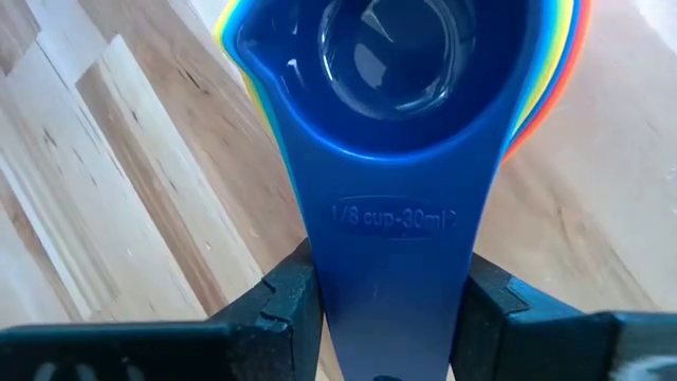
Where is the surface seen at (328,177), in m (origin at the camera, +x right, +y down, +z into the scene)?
(-0.003, -0.003, 0.067)

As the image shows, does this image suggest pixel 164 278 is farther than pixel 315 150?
Yes

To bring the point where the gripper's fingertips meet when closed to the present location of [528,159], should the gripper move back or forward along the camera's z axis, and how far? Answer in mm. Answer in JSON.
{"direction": "forward", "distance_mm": 18}

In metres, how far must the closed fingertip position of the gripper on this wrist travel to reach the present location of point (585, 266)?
0.080

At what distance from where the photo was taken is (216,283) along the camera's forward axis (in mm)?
177

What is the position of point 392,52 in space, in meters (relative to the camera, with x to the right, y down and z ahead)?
(0.010, -0.027, 0.067)

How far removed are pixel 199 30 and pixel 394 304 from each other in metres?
0.159

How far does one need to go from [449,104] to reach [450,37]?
12 mm

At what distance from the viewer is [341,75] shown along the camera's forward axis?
2.75 inches

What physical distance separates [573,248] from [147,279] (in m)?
0.209

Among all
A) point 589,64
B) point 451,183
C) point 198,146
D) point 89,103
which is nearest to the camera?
point 451,183

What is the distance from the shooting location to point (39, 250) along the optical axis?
0.717 ft

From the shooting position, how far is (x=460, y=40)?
0.062m

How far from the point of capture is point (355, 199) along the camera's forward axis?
2.67 inches

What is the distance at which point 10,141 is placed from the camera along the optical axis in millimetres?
217

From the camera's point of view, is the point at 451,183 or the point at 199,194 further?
the point at 199,194

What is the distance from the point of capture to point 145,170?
0.605 feet

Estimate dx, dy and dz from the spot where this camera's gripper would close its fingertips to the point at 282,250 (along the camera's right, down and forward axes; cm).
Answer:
(-4.0, 0.9, 5.4)

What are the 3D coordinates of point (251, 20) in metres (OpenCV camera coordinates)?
(-0.017, -0.030, 0.061)

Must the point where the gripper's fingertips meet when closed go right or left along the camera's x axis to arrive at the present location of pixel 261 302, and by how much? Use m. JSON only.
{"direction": "left", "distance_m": 0.026}

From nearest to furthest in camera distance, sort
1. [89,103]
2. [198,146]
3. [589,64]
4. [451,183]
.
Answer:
[451,183] → [589,64] → [198,146] → [89,103]

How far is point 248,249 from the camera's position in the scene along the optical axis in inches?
6.66

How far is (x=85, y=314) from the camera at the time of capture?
211mm

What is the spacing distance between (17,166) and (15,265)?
6.7cm

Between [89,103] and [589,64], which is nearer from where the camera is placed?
[589,64]

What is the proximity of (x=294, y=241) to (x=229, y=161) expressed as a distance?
0.051 metres
